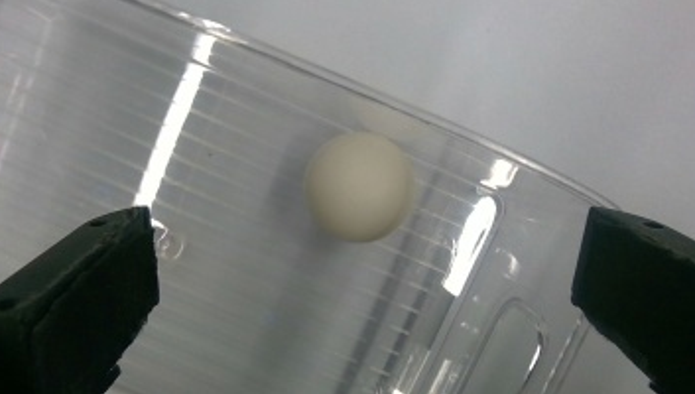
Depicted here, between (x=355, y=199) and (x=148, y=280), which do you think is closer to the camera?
(x=148, y=280)

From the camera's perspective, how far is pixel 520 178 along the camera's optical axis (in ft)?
0.621

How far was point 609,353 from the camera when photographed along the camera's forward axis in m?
0.201

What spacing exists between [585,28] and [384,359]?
167mm

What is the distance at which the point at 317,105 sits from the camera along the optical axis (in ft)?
0.597

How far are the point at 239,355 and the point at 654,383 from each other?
0.162 meters

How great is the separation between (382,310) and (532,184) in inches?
3.39

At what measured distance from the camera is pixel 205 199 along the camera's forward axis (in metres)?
0.185

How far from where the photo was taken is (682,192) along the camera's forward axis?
0.630ft

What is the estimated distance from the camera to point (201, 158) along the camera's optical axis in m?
0.183

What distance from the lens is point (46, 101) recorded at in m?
0.178

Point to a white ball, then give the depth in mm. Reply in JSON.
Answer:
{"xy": [359, 186], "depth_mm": 143}

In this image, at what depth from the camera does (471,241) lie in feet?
0.626

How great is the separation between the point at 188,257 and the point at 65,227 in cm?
5.7

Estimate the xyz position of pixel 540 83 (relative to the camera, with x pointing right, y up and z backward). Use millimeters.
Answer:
(82, 48, -184)

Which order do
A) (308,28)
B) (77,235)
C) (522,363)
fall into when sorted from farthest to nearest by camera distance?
(522,363), (308,28), (77,235)

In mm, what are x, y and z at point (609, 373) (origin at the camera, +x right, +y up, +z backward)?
(121, -81, -203)
